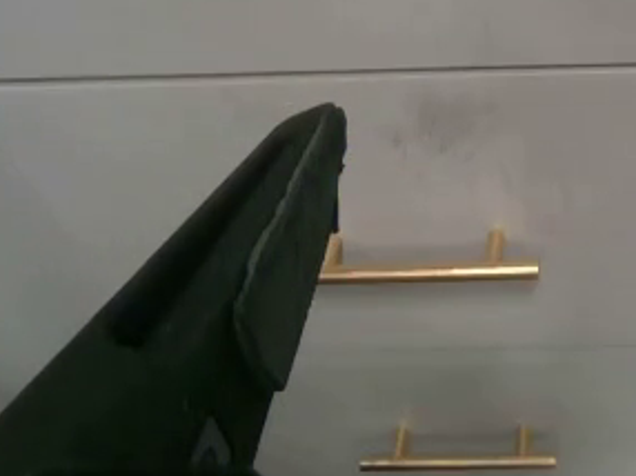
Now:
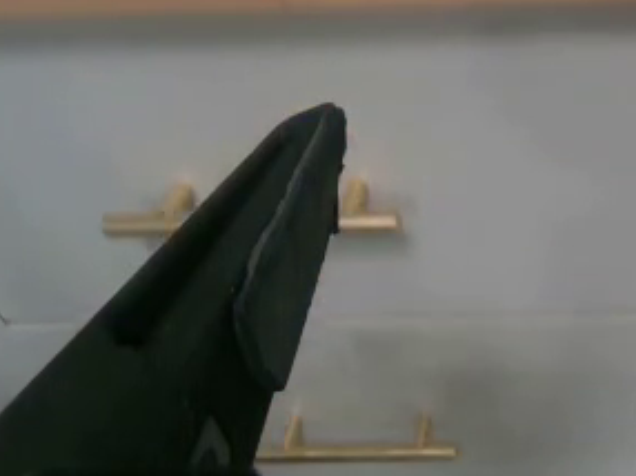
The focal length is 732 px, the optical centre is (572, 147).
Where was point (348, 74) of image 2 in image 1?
out of view
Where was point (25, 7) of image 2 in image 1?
out of view
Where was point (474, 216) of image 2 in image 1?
out of view
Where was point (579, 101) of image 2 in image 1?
out of view
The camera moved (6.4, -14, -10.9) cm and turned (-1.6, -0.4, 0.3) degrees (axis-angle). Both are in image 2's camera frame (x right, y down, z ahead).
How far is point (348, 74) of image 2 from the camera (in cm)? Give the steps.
Same point in image 1: out of view, so can't triangulate
Depth by eye ≈ 33.0 cm
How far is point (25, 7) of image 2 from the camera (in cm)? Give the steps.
Same point in image 1: out of view, so can't triangulate
Depth by eye ≈ 28.7 cm
